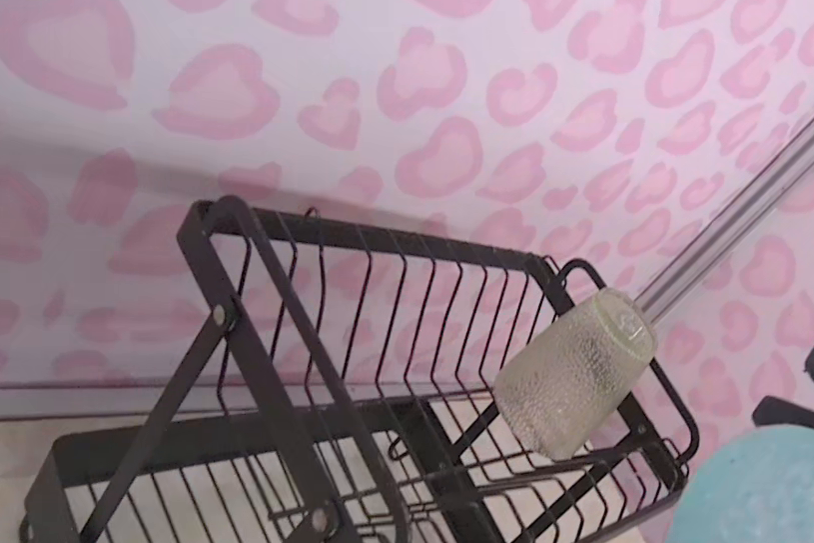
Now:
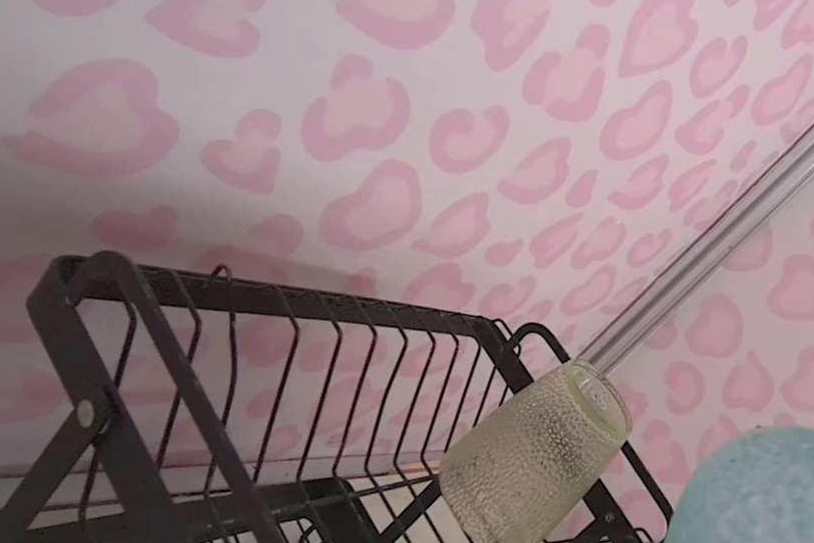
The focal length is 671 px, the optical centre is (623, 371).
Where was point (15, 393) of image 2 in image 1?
[166, 317]
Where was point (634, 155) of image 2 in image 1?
[680, 102]
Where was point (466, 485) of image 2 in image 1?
[516, 396]
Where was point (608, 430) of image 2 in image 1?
[633, 349]
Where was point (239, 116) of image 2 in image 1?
[326, 84]
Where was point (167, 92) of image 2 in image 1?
[270, 68]
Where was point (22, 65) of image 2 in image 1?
[164, 53]
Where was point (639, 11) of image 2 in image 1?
out of view
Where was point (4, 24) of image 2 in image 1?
[151, 22]
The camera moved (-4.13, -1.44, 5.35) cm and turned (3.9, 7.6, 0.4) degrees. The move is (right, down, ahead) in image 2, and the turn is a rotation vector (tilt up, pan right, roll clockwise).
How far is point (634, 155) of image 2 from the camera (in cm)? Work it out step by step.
In image 1: (680, 102)
Lens distortion: small, but non-square pixels can throw off triangulation
Depth ≈ 58.0 cm
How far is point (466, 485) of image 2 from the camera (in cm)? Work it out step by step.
In image 1: (516, 396)
Lens distortion: small
With the camera's turn undone = (516, 396) rotated by (-3.9, -7.6, -0.4) degrees = (422, 445)
Disparity in x = 422 - 466 = -44 px
Pixels from centre = 422 - 623 = -201 px
Depth = (focal length × move right - pixels from centre × move ahead) / disparity = (671 × (-4.13) - (-201) × 5.35) / (-44) = (-2771.23 - (-1075.35)) / (-44) = -1695.88 / (-44) = 38.5 cm
